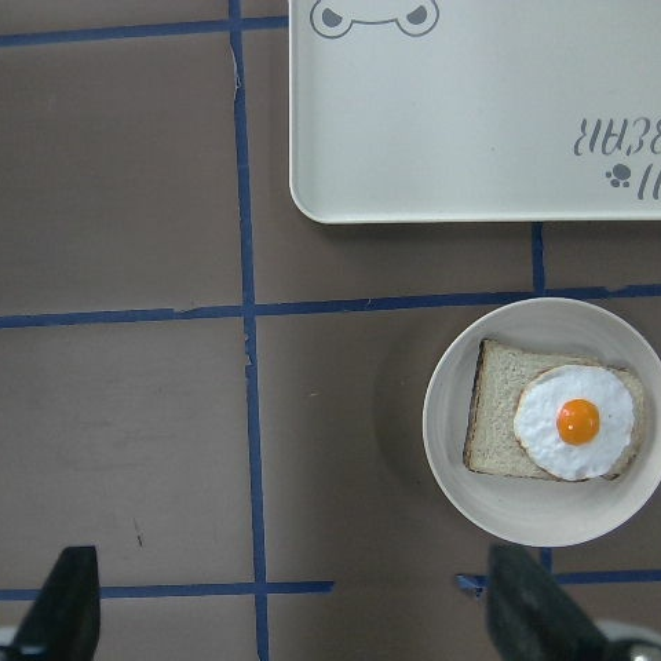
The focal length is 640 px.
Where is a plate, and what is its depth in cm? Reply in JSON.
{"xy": [532, 512], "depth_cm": 52.5}
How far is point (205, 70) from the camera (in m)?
0.533
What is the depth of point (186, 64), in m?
0.534
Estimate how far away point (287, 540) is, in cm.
54.5
